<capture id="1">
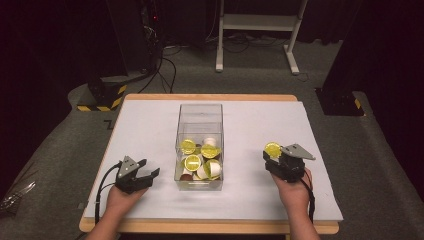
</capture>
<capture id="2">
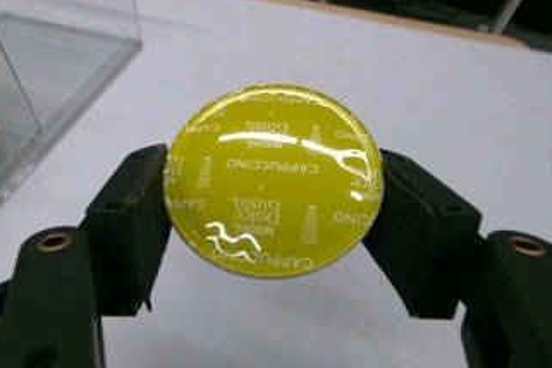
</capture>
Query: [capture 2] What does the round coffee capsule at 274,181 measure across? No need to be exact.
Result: About 5 cm
